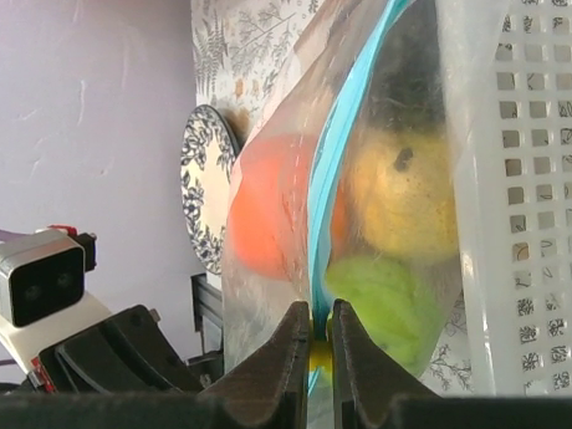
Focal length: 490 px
### How much farther from the viewer is the point at 41,285 than the point at 529,348?
3.7in.

### Which is closest to the camera between the point at 182,97 and the point at 62,253?
The point at 62,253.

### depth from camera for the point at 286,388
3.2in.

### Estimate depth: the point at 136,220.
28.9in.

### What's the range from the camera to the point at 98,126?
27.4in.

